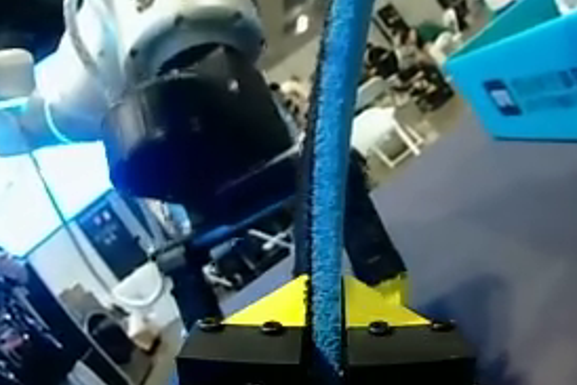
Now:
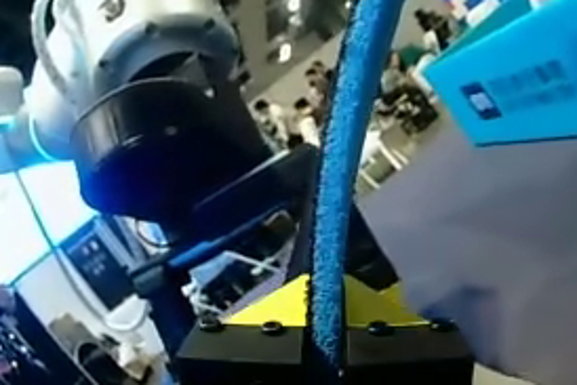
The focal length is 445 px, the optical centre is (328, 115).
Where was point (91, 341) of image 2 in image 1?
[101, 312]
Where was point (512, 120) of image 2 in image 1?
[533, 119]
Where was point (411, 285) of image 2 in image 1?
[418, 279]
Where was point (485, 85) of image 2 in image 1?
[507, 83]
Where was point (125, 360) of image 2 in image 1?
[134, 331]
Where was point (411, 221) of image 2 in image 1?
[424, 211]
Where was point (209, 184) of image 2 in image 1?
moved
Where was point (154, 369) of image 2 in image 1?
[163, 339]
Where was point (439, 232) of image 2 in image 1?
[455, 226]
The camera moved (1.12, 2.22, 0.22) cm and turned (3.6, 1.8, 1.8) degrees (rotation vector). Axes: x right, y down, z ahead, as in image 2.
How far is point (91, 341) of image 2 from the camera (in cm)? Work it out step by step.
In image 1: (101, 312)
Lens distortion: too large to triangulate
Estimated depth ~ 285.9 cm
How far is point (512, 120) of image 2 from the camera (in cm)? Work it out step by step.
In image 1: (533, 119)
Lens distortion: too large to triangulate
Estimated depth ~ 51.1 cm
